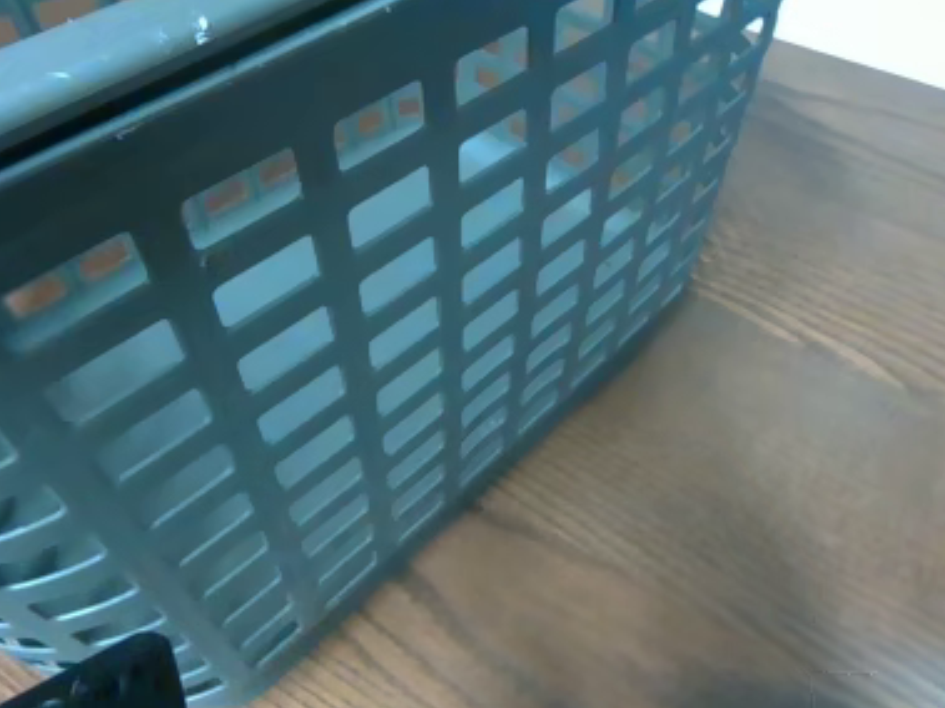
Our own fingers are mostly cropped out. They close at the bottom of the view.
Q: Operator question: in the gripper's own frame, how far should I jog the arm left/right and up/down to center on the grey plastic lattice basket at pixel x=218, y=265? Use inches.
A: 2.8 inches to the left and 0.9 inches up
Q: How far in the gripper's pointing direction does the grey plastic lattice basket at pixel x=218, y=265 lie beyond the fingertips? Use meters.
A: 0.088 meters
